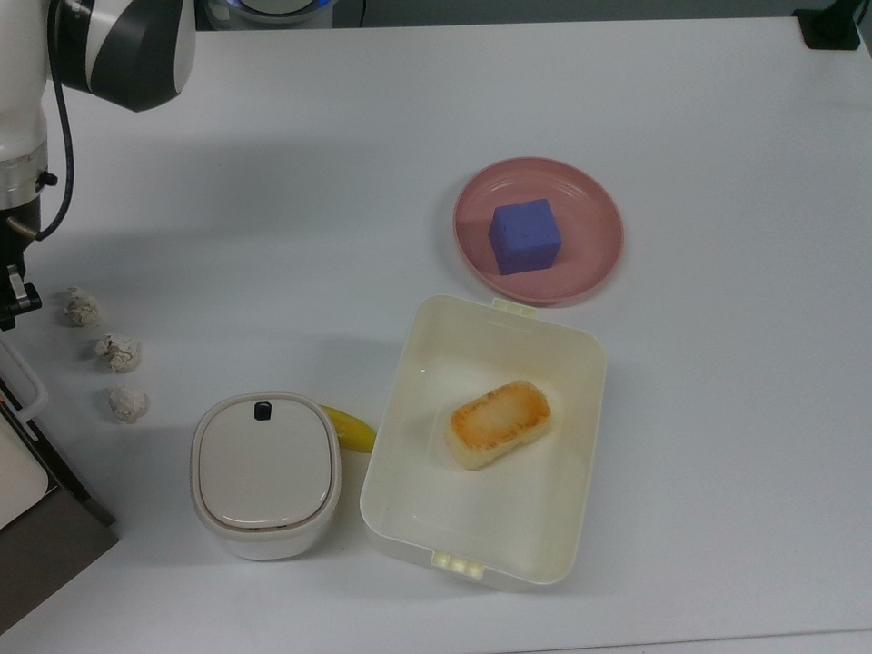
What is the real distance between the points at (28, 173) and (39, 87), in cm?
7.0
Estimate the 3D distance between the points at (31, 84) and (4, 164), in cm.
6.5
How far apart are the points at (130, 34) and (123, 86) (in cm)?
4.0
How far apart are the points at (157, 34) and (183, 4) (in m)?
0.037
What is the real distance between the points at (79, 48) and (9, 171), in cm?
10.3
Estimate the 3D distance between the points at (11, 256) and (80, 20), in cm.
19.8
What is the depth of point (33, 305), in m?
0.684
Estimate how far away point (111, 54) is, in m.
0.588
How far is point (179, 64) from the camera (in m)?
0.610
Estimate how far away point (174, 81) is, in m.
0.617
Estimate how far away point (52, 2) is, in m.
0.577
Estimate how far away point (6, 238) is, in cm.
64.4
